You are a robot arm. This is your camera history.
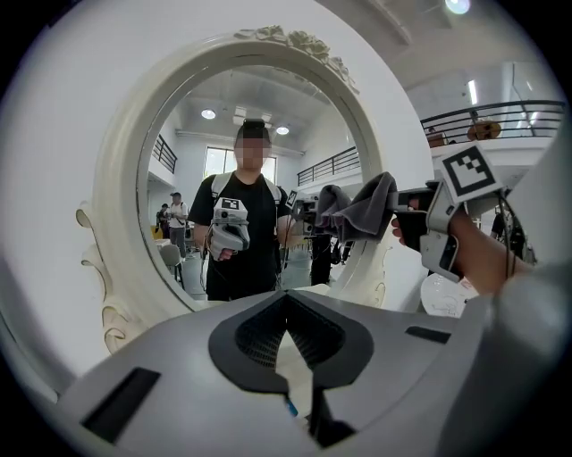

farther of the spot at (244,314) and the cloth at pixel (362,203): The cloth at pixel (362,203).
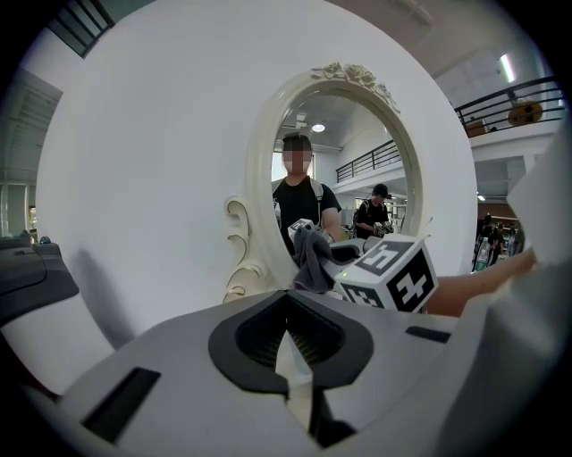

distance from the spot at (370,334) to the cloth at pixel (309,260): 18.8cm.
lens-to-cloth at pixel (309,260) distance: 23.4cm.
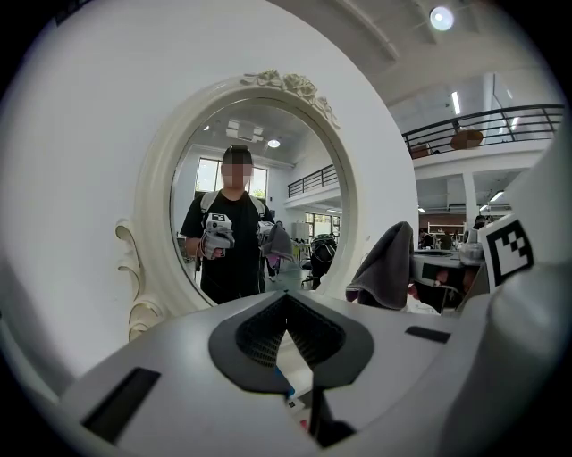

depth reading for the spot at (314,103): 29.5cm.
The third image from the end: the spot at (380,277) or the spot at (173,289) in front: The spot at (173,289).
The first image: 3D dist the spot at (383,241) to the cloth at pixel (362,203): 15.3cm.
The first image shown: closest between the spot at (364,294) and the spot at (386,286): The spot at (364,294).
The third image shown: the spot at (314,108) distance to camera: 30.2cm.
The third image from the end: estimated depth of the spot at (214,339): 4.6cm.
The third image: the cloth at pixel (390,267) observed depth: 13.8cm.
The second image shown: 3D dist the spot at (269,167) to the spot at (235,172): 6.5cm.
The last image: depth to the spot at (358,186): 38.1cm.
